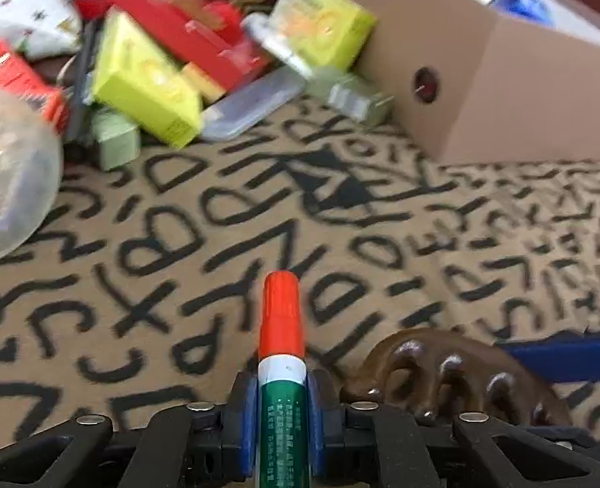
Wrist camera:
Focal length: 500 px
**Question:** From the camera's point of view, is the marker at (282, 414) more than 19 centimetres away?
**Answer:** Nope.

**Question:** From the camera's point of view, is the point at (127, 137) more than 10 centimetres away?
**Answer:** Yep.

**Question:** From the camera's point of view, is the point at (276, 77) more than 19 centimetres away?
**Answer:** Yep.

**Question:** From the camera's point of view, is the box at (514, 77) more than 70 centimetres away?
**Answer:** Nope.

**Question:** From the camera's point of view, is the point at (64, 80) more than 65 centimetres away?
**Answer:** Nope.

